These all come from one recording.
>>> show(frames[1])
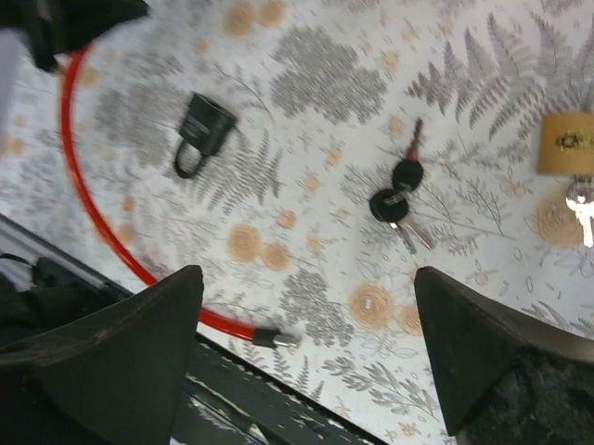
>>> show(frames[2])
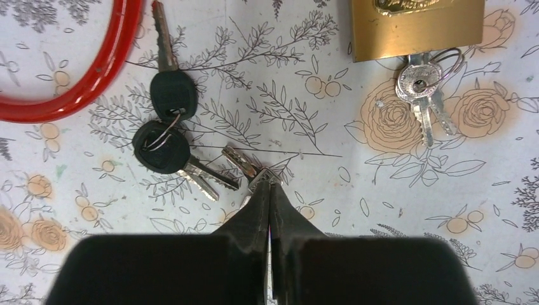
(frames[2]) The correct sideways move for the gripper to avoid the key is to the right.
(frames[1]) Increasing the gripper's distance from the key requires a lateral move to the left.
